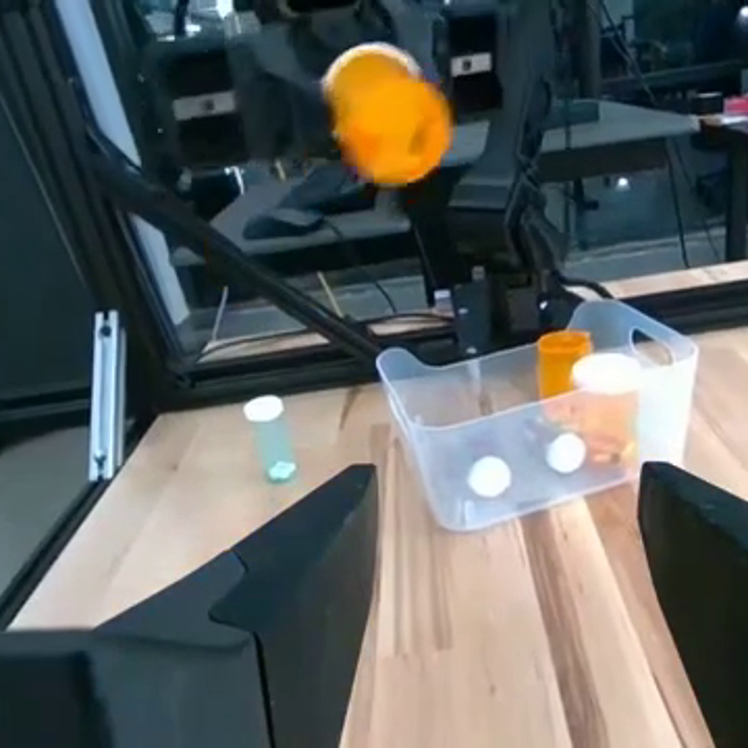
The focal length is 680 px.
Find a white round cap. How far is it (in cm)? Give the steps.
Position in the image: (609, 372)
Edges: (572, 374), (643, 374)
Size in the image = 643 − 572 = 71 px
Actual size ≈ 4.5 cm
Distance = focal length × actual size ÷ size in the image = 680 × 4.5 ÷ 71 = 43.1 cm
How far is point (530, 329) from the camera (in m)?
0.628
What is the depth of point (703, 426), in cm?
49.3
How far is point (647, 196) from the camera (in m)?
3.525
